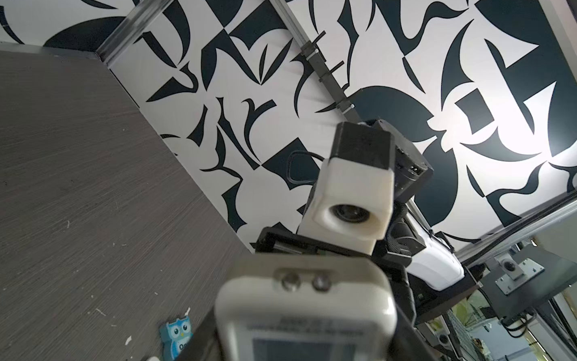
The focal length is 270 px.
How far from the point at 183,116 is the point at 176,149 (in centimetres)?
9.7

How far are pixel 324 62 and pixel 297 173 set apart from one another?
289mm

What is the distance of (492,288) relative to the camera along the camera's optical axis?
2.486 ft

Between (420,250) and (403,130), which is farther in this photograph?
(403,130)

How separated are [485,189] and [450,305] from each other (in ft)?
1.408

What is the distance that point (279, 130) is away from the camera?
0.750 m

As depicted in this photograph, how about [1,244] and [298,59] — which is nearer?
[1,244]

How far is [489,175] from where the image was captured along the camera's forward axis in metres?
0.700

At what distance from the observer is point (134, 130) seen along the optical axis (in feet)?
2.186

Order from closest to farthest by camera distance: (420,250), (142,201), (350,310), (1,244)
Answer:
(350,310)
(420,250)
(1,244)
(142,201)

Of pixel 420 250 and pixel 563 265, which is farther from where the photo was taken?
pixel 563 265

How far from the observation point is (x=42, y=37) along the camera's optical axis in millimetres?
576

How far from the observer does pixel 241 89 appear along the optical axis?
2.396ft

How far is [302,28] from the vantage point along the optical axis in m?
0.638

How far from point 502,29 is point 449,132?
244 millimetres

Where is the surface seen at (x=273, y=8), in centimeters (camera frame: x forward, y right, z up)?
(65.6, -3.6, 40.2)

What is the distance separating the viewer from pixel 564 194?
684 mm

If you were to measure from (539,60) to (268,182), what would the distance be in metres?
0.735

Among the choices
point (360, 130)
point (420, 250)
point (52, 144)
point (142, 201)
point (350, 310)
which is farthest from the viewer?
point (142, 201)

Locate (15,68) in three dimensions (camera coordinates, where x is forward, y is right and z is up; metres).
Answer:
(0.499, -0.486, 0.188)

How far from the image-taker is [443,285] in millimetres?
416

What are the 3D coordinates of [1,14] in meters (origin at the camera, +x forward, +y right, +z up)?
(0.485, -0.502, 0.272)

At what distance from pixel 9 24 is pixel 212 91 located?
38.7cm
